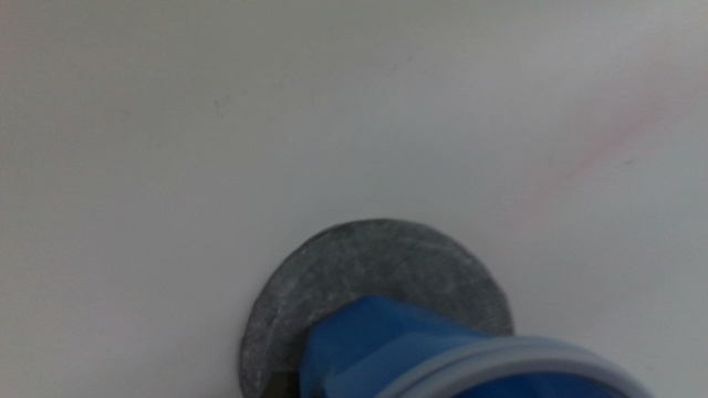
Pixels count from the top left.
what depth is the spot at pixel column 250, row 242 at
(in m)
0.160 metres
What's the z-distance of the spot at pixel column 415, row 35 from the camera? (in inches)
6.5 inches
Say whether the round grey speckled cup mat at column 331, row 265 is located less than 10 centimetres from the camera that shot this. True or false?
false
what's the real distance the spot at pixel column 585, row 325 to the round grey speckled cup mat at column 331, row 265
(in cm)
9.2 centimetres
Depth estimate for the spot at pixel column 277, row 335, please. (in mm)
167 millimetres
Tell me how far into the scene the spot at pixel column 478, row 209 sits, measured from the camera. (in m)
0.170 metres
